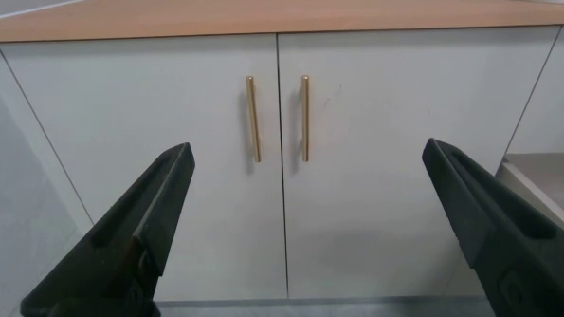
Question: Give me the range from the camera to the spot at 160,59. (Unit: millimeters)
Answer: Close to 434 millimeters.

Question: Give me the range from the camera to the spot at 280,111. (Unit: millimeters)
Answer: Close to 477 millimeters.

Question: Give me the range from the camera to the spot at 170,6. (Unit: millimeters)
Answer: Close to 527 millimeters.

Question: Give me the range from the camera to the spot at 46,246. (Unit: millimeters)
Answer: Close to 557 millimeters.

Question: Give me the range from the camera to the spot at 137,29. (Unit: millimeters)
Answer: Close to 411 millimeters.

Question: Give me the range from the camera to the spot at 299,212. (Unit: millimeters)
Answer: Close to 590 millimeters.

